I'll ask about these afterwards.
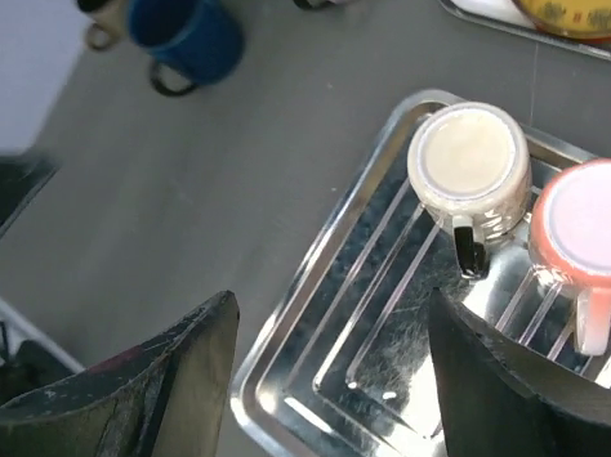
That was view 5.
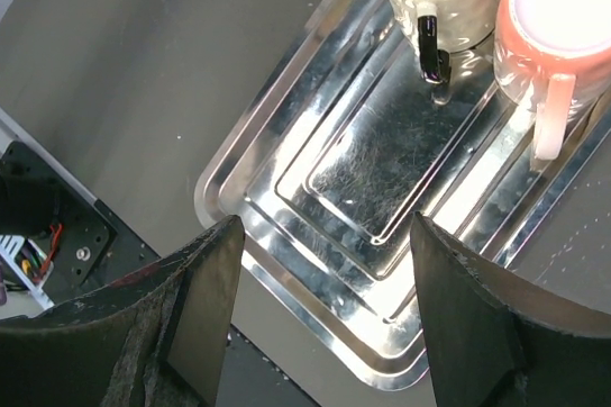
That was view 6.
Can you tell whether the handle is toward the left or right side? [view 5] Right
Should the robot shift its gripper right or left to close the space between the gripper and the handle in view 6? Right
